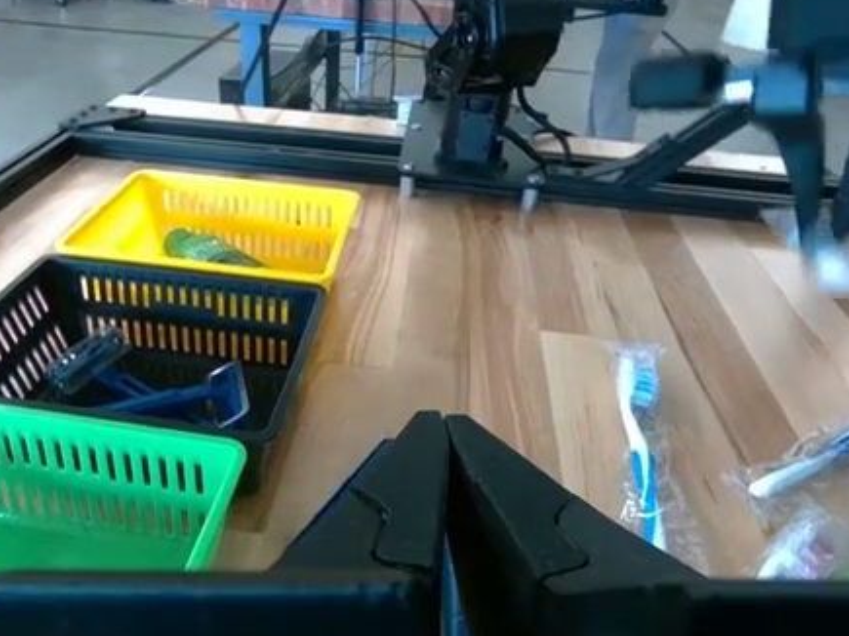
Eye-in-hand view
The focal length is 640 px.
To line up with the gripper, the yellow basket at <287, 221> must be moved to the right in this image.
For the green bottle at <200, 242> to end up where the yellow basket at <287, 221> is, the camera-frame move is 5.5 centimetres right, 1.7 centimetres up and 1.7 centimetres forward.
